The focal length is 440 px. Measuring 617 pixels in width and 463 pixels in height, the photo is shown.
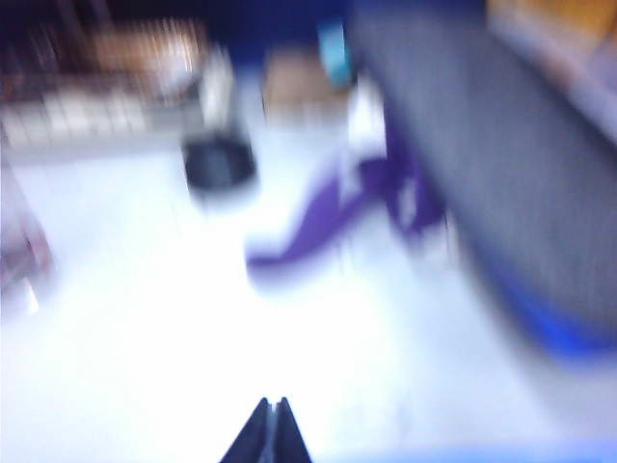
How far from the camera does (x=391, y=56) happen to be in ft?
1.334

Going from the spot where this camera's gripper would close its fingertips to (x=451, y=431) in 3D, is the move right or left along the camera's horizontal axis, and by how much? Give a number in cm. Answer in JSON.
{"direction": "right", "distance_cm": 7.6}

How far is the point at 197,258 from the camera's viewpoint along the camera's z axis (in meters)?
0.340

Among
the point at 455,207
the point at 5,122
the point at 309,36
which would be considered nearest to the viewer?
the point at 455,207

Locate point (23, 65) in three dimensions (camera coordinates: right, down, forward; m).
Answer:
(-0.389, -0.221, 0.587)

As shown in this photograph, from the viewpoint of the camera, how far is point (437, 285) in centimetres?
29.7

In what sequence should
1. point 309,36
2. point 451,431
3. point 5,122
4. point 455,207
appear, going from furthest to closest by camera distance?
1. point 309,36
2. point 5,122
3. point 455,207
4. point 451,431

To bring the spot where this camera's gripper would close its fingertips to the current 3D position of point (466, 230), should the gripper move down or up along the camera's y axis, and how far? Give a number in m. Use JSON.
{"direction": "up", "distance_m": 0.037}

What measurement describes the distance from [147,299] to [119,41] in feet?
1.497

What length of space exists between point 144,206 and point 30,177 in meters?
0.165

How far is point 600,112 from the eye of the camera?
307 millimetres

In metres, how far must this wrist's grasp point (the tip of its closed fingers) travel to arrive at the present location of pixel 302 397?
0.150

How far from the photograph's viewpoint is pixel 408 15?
1.520ft

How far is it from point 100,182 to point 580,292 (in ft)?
1.411

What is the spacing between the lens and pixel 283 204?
1.301 ft

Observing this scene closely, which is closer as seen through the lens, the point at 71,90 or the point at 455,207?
the point at 455,207

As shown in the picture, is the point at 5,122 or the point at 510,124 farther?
the point at 5,122

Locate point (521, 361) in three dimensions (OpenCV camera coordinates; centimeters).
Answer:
(11.5, 7.3, 24.5)

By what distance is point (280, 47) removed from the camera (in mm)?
659

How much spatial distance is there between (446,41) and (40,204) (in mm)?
419

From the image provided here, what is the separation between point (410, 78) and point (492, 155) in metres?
0.121

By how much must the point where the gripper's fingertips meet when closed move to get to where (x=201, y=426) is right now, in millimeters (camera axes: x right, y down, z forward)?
(-49, 64, 131)

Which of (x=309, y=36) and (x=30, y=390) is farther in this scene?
(x=309, y=36)

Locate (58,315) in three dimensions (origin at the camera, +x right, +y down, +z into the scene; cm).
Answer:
(-17.4, 5.8, 29.9)

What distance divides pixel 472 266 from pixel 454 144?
8.7cm

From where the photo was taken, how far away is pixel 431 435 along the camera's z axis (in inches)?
8.48

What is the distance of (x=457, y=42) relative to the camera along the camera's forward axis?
41.2 cm
